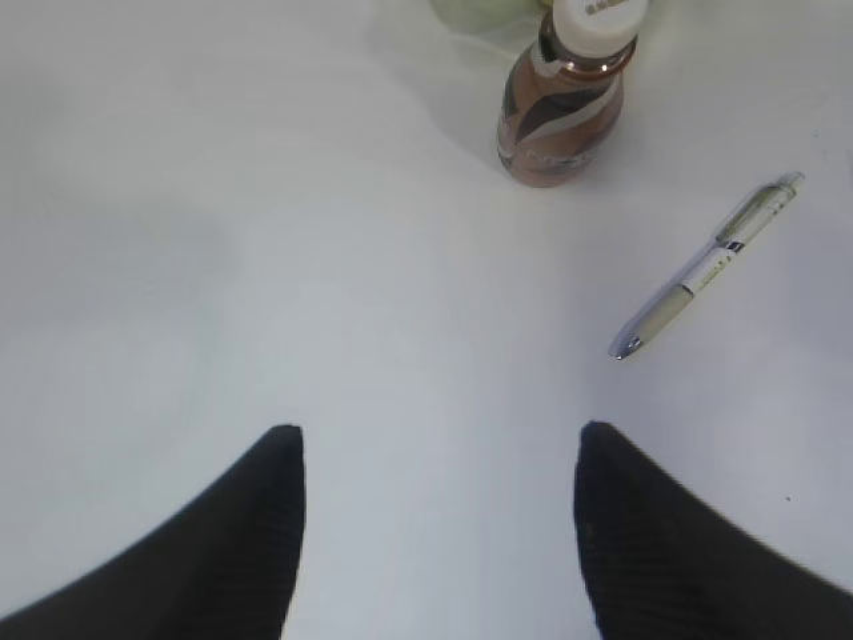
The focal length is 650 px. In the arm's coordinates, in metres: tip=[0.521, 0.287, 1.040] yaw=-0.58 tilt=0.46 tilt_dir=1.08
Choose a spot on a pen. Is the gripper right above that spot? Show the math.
Pen: pixel (760, 210)
Spot straight below the gripper: (452, 391)
Error right in the image ≈ 0.174 m
Error up in the image ≈ 0.105 m
Image right, in the arm's axes = (cos(yaw), sin(yaw)) = (cos(-0.58), sin(-0.58)) = (0.836, -0.548)
Image up, in the arm's axes = (-sin(yaw), cos(yaw)) = (0.548, 0.836)
Move = error right × image right + error up × image up = 0.174 × (0.836, -0.548) + 0.105 × (0.548, 0.836) = (0.203, -0.008) m
Goal = tip + move = (0.521, 0.287) + (0.203, -0.008) = (0.724, 0.279) m
Length of the move = √(0.203² + (-0.008)²) = 0.203 m
Lined up (within 0.02 m)? 0.203 ≥ 0.02, so no
